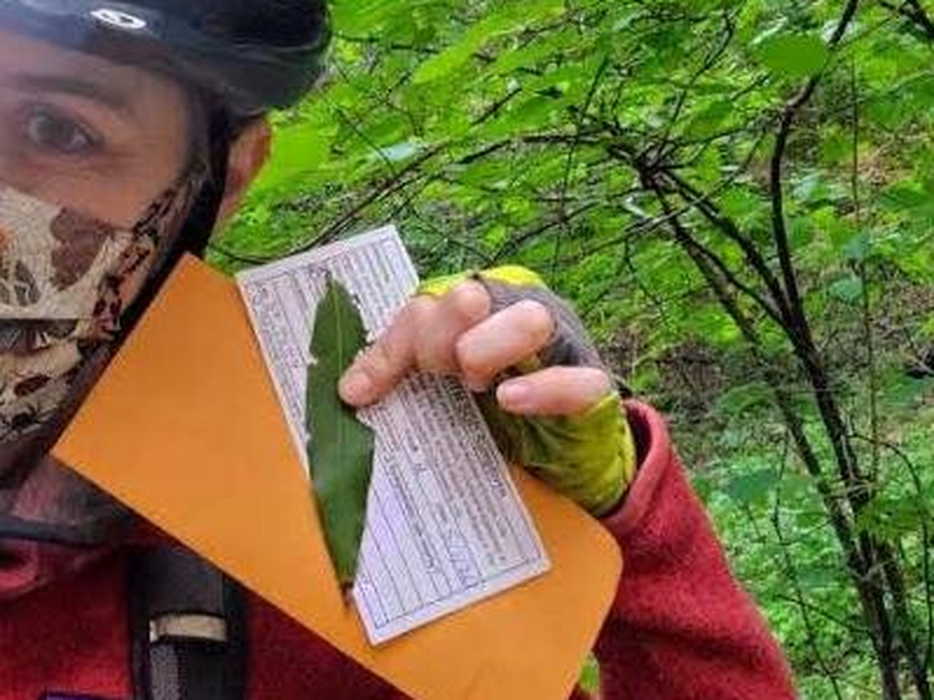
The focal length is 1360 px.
[request] I need the length of the white paper form. (Unit: millimetres) No need to be exact.
[reply] 141 millimeters
[request] In three-dimensional space, how far apart are the white paper form at (415, 448) and the green fingerless glove at (558, 438)? (Unit: millimetres) No need to be exact.
[reply] 52 millimeters
[request] Looking at the white paper form, how wide is it? (Unit: millimetres) No need to be exact.
[reply] 66 millimeters
